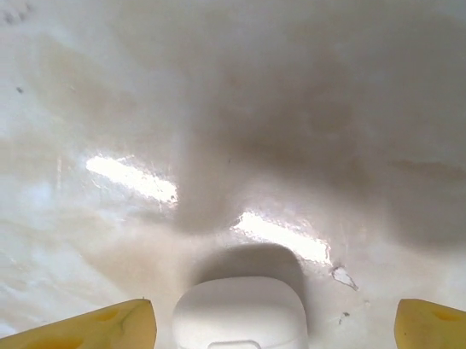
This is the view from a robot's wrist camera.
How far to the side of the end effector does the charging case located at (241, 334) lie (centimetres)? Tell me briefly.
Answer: About 1.0 centimeters to the left, I think.
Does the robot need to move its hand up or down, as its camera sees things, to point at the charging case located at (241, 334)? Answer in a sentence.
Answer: Head down to aim at the charging case located at (241, 334).
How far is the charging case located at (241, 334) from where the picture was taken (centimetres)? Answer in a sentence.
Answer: The depth is 10.2 centimeters.
